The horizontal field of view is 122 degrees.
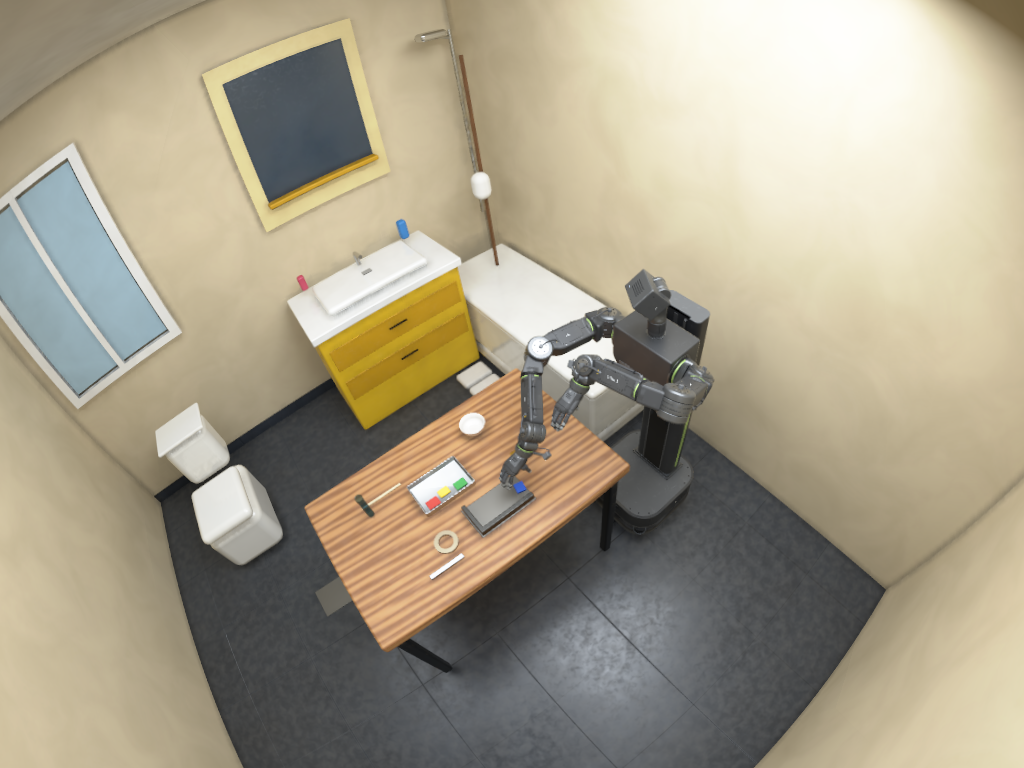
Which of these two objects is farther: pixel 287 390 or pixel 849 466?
pixel 287 390

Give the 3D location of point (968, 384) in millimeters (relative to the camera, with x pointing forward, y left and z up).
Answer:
(1121, -1578, -2)

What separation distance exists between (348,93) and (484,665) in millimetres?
3059

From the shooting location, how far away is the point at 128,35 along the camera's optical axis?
1.29 m

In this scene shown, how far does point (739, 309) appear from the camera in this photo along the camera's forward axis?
1947 millimetres

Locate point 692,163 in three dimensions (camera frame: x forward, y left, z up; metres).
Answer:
(1.713, -0.734, 0.897)

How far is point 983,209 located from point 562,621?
7.757 ft

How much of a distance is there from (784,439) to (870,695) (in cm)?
129.7

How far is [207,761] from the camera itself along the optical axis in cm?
143.2

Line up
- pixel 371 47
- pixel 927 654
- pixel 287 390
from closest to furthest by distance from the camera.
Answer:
pixel 927 654 → pixel 371 47 → pixel 287 390

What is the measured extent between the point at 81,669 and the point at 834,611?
11.310ft

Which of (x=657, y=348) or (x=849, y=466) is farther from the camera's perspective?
(x=849, y=466)

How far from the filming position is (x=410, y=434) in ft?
9.83

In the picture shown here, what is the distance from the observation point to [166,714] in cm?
143.2

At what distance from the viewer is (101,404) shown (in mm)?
2218

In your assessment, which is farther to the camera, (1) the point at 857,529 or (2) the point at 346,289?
(2) the point at 346,289

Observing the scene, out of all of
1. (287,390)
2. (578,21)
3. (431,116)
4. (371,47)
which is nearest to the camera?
(578,21)

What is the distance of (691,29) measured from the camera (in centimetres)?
131.4

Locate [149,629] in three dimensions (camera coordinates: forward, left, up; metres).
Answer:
(1.779, 1.910, -1.294)

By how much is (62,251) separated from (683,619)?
3.67 m

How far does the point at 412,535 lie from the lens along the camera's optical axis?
163.7cm

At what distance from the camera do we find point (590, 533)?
2.40 m

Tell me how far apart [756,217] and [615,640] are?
6.398 ft
